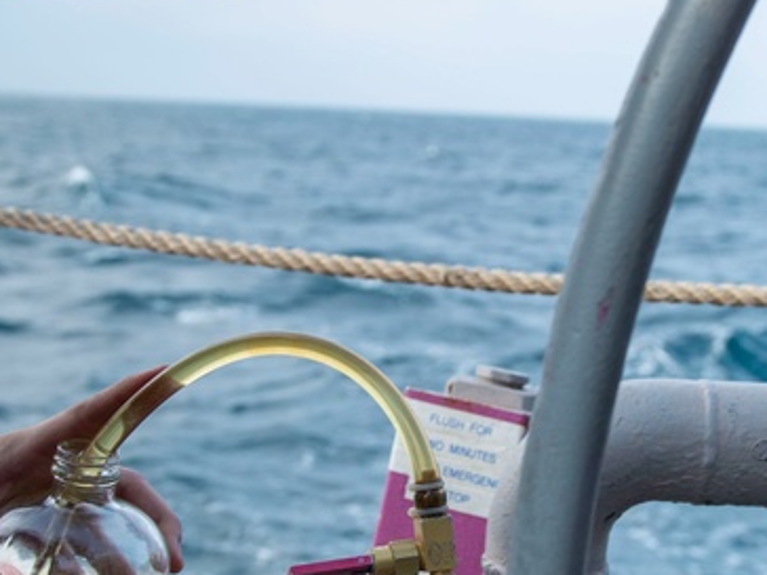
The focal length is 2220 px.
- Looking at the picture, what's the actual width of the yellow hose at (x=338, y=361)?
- roughly 1.3 cm
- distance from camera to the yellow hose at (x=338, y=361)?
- roughly 135.9 cm
